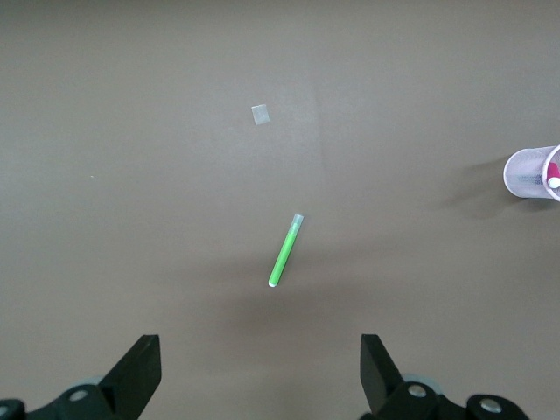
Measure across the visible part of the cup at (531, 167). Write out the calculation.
Physical size ≈ 7.6 cm
Edge pixels: (531, 149), (531, 198)
Apparent size = 198 − 149 = 49 px
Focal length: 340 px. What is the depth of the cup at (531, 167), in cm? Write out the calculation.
Depth = focal length × physical size ÷ apparent size = 340 × 7.6 ÷ 49 = 52.7 cm
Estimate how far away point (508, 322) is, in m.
0.589
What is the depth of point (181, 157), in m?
0.564
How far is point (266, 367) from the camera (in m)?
0.606
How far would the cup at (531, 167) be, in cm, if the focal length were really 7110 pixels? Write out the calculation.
Depth = focal length × physical size ÷ apparent size = 7110 × 7.6 ÷ 49 = 1102.8 cm
